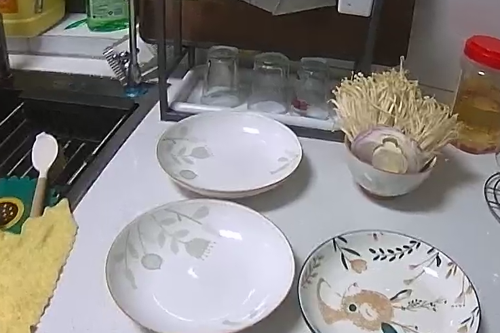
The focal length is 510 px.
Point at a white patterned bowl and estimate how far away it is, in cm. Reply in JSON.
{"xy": [228, 154], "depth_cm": 66.3}
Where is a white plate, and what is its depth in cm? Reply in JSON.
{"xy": [198, 268], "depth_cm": 51.5}
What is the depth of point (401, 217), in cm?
62.9
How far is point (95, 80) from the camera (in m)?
0.791
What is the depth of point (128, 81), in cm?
76.7
